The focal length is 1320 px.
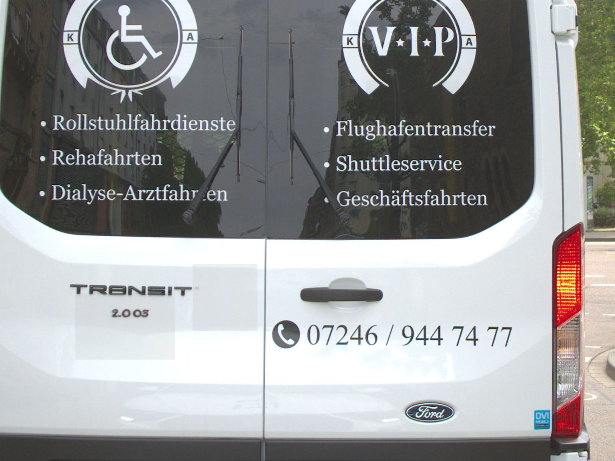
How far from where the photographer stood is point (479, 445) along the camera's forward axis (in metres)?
3.79

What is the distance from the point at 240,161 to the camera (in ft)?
12.4

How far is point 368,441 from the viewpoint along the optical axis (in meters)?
3.72

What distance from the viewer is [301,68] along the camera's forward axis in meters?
3.78

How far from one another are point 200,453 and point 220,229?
64 centimetres

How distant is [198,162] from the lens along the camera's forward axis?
3.84m

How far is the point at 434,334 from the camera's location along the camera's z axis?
3774mm

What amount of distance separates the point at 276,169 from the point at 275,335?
1.54 ft

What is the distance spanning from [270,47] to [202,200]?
18.9 inches

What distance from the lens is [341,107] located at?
3.78m

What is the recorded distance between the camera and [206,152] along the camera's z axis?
3857mm

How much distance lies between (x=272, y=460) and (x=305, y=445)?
11 centimetres

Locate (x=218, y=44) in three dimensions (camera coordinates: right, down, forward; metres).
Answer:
(-0.26, -0.55, 3.89)

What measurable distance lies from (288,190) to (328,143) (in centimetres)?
18

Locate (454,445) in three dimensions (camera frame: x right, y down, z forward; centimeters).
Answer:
(42, 60, 373)

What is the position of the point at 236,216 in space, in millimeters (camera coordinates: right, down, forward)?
(-204, -41, 3786)

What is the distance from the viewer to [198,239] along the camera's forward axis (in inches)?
148

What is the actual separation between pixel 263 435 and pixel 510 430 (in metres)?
0.71
